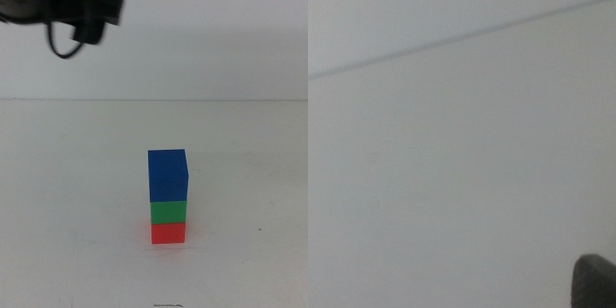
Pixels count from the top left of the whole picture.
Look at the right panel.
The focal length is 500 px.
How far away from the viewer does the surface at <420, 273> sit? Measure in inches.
Its depth is about 18.3 inches.
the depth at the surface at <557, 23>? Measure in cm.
Somewhere near 56.2 centimetres.
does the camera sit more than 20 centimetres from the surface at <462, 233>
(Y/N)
Y
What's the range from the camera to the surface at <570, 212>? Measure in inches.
I'd estimate 18.4 inches.
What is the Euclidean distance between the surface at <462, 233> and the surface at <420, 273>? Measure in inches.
Roughly 2.1 inches.
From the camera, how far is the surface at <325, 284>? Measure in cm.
Looks like 47.5 centimetres.
